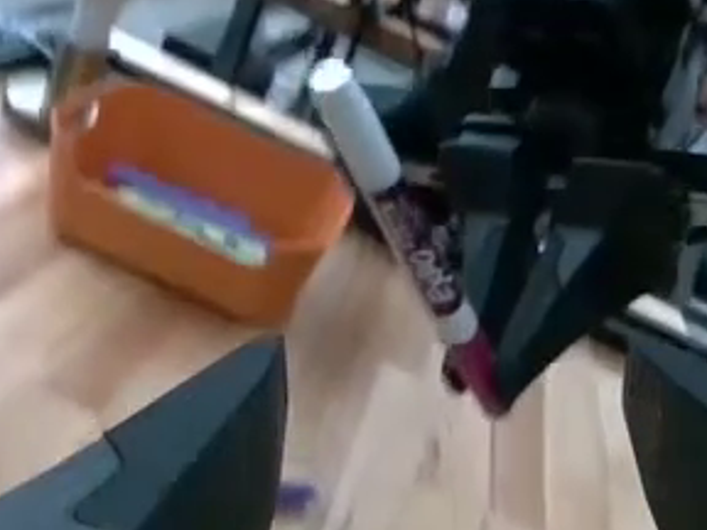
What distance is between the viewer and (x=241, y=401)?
83 mm

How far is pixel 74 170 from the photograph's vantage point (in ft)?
1.704

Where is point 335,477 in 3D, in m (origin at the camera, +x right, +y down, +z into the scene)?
(-0.010, 0.123, 0.468)

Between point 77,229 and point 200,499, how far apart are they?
1.659ft

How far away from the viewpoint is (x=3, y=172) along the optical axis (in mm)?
596

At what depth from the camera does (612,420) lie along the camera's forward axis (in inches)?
25.81

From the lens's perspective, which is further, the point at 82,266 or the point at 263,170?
the point at 263,170

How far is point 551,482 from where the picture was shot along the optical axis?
1.799 feet

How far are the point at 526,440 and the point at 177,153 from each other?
1.148 ft

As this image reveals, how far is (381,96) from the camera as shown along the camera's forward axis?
292 mm

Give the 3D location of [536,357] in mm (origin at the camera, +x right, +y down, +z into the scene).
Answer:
(55, 27, 235)

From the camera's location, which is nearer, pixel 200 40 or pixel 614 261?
pixel 614 261

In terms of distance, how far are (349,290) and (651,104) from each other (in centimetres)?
42.9

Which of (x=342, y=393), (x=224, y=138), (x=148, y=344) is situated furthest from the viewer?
(x=224, y=138)

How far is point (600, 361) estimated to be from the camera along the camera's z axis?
0.745 metres

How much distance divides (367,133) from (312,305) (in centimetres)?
46.3

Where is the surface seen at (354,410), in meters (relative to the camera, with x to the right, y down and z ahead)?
(0.002, 0.096, 0.528)

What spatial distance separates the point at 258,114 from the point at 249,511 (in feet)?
2.693

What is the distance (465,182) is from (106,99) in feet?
1.352

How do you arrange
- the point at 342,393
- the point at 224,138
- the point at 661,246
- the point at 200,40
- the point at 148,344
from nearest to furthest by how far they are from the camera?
1. the point at 661,246
2. the point at 148,344
3. the point at 342,393
4. the point at 224,138
5. the point at 200,40

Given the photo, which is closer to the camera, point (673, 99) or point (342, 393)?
point (673, 99)

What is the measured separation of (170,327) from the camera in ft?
1.714

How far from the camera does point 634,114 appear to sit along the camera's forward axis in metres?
0.252
